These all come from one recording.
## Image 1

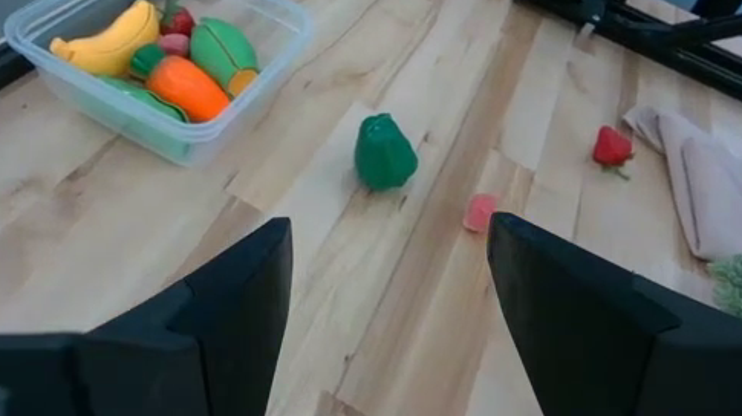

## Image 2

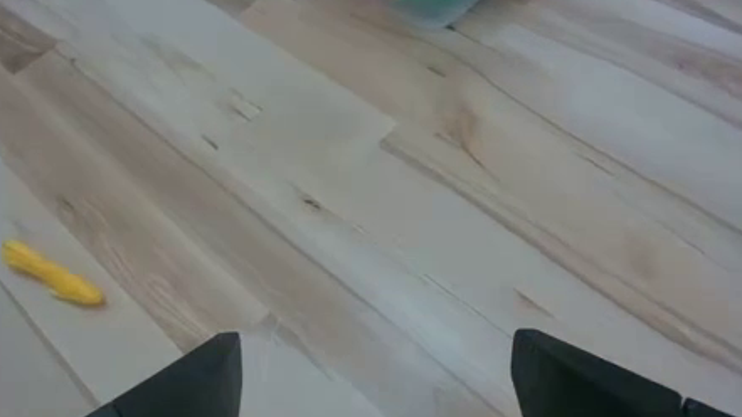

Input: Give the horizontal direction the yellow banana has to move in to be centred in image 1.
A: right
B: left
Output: A
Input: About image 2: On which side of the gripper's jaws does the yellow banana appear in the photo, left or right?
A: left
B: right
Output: A
